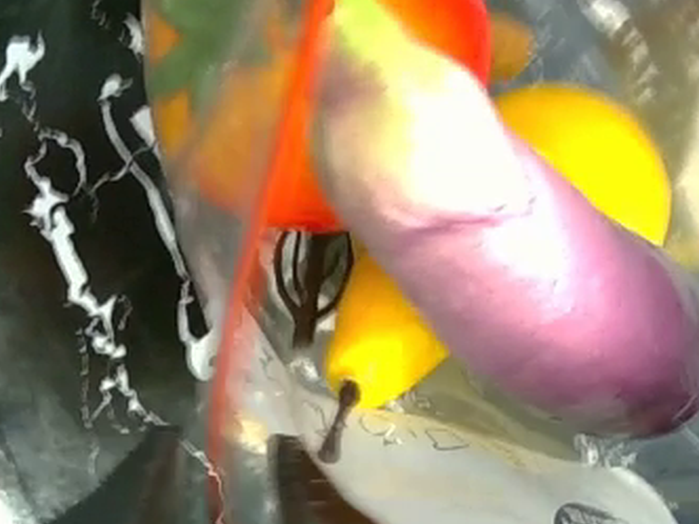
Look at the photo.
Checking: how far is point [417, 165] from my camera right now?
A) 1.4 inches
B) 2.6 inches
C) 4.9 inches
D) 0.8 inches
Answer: C) 4.9 inches
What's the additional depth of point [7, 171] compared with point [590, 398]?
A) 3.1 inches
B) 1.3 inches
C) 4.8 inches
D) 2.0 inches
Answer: A) 3.1 inches
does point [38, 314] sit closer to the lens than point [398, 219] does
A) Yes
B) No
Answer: B) No
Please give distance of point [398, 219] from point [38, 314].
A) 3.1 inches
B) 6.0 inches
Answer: B) 6.0 inches
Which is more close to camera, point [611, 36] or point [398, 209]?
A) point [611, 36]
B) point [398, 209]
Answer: B) point [398, 209]
